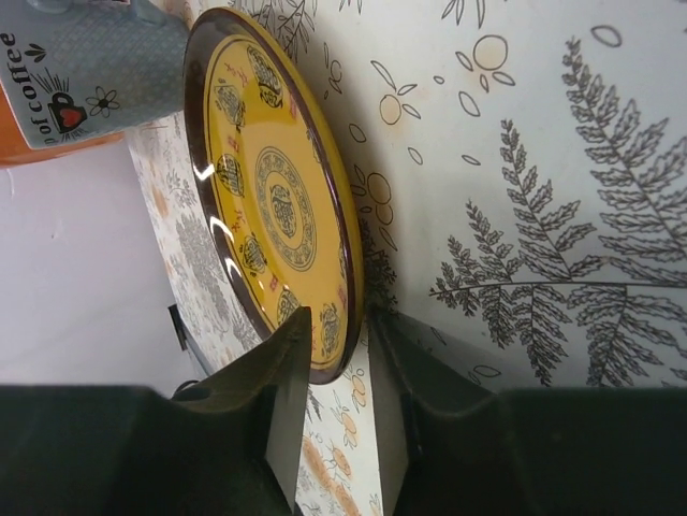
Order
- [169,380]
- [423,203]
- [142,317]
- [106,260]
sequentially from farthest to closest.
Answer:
[169,380] → [142,317] → [106,260] → [423,203]

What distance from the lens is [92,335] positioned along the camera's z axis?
660mm

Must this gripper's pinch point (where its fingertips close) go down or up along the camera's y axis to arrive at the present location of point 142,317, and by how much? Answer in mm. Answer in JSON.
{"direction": "down", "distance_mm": 72}

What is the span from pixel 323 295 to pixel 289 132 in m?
0.066

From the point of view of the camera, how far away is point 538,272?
0.090 meters

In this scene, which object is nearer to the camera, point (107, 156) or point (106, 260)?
point (107, 156)

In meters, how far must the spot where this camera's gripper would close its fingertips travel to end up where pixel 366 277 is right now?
0.017

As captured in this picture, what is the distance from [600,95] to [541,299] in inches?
1.65

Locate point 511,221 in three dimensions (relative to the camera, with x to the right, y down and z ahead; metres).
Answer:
(0.036, -0.009, 0.092)

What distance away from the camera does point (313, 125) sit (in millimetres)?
111

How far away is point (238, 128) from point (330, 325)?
9.9 cm

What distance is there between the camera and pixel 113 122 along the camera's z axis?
0.210 metres

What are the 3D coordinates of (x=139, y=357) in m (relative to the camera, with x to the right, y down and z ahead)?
(-0.350, 0.162, 0.717)

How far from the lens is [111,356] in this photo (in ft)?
2.257

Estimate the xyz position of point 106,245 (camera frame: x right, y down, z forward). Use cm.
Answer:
(-35.4, -2.6, 62.5)

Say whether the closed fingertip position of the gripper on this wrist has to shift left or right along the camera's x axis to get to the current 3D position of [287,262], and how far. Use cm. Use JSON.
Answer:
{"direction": "left", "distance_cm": 2.5}

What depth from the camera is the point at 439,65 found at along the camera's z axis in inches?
3.70

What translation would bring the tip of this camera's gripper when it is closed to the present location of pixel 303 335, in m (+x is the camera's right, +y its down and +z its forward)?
(-0.010, 0.001, -0.031)

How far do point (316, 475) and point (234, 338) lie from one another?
14.1cm

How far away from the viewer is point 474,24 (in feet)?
0.274

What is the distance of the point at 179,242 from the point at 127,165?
8.91 inches

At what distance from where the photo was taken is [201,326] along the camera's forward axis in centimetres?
53.2

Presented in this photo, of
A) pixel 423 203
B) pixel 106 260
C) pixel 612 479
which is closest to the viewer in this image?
pixel 612 479

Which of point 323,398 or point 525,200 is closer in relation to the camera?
point 525,200

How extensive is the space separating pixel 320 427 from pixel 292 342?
16.2 cm

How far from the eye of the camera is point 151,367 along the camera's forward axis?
738 millimetres
